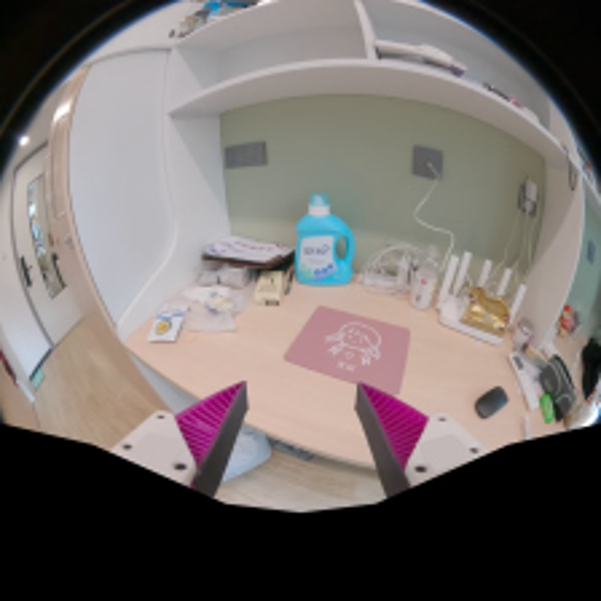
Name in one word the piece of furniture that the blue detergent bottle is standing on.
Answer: Desk
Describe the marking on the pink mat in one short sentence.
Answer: It has a white line drawing of a cartoon character with small white writing below it.
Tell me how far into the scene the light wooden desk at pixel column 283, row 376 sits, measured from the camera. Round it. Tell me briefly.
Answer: Roughly 18 inches from the viewpoint.
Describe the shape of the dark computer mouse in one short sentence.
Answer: The mouse is a rounded oval.
